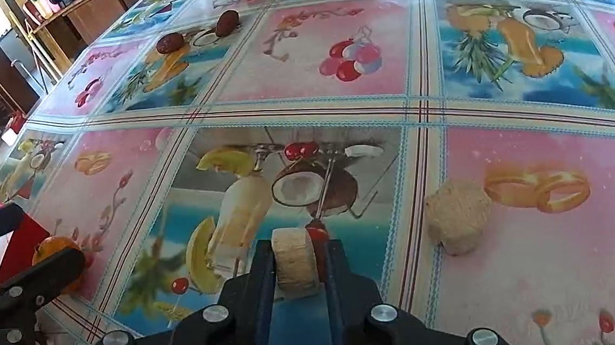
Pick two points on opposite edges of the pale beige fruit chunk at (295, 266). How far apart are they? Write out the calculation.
True span ≈ 2.7 cm
Opposite edges: (290, 227), (300, 297)
Span in pixels = sqrt((300 - 290)^2 + (297 - 227)^2) = 71 px
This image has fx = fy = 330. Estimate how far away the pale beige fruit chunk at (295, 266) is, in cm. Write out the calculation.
Distance = focal length * true span / span in pixels = 330 * 2.7 / 71 = 12.5 cm
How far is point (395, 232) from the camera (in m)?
0.127
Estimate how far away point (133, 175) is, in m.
0.198
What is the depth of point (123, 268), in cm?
15.5
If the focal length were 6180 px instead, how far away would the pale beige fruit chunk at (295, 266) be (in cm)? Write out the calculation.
Distance = focal length * true span / span in pixels = 6180 * 2.7 / 71 = 235.0 cm
